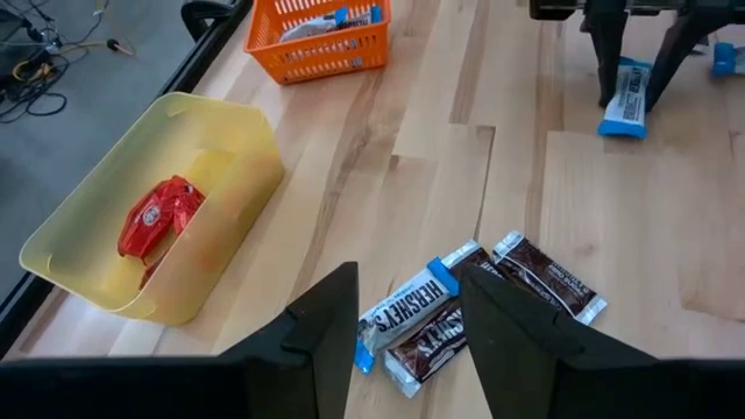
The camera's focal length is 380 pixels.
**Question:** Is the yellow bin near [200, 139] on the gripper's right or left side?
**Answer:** That's left.

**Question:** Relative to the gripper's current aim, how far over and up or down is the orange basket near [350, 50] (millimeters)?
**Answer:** 37 millimetres to the left and 81 millimetres up.

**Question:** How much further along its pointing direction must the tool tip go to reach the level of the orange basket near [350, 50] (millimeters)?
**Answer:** About 324 millimetres along the axis.

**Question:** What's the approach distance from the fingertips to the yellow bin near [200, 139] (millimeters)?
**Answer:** Roughly 287 millimetres ahead of the tips.

